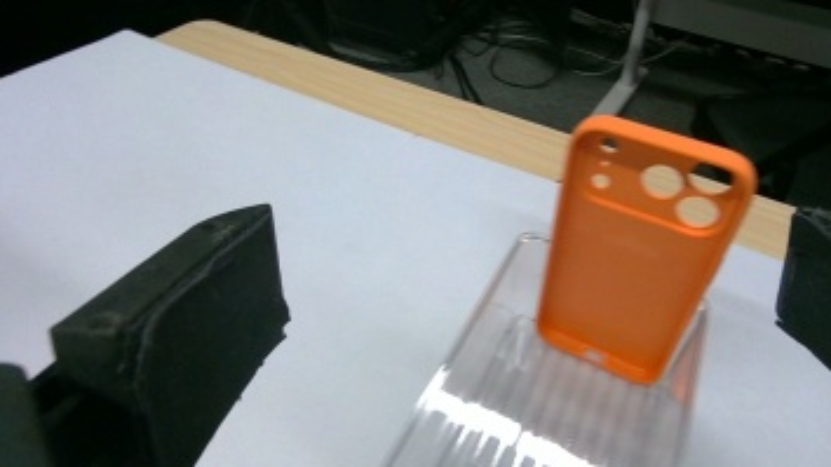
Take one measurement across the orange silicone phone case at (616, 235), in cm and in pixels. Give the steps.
True span ≈ 7.5 cm
Opposite edges: (559, 209), (710, 280)
Apparent span = sqrt((710 - 559)^2 + (280 - 209)^2) = 167 px
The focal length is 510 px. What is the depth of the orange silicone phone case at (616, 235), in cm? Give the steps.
Depth = focal length * true span / apparent span = 510 * 7.5 / 167 = 22.9 cm
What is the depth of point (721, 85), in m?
1.77
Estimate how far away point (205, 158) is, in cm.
42.4
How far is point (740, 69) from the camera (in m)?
1.85
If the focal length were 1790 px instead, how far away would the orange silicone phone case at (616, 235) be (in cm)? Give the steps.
Depth = focal length * true span / apparent span = 1790 * 7.5 / 167 = 80.4 cm
